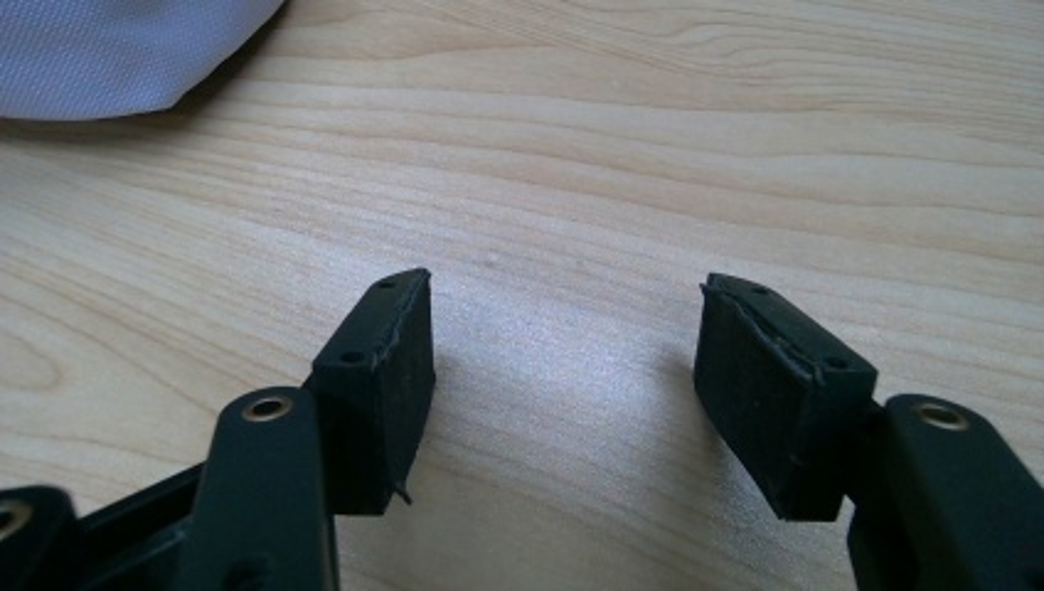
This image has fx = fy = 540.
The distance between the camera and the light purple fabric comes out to 0.120 metres.
